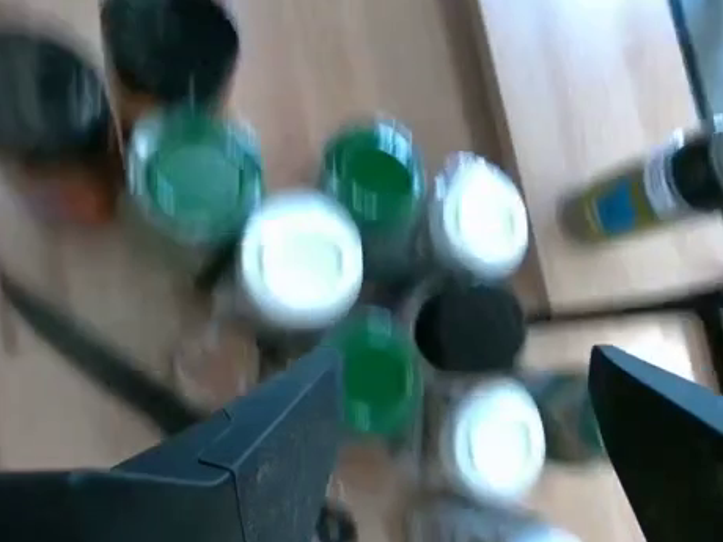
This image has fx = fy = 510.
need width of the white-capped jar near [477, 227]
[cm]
About 4.6 cm
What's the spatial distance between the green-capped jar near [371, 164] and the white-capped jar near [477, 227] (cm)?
About 5.2 cm
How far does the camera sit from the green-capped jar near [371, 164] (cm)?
About 20.4 cm
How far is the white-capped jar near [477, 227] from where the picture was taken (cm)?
About 22.0 cm
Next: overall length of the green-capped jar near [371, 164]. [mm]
About 68 mm
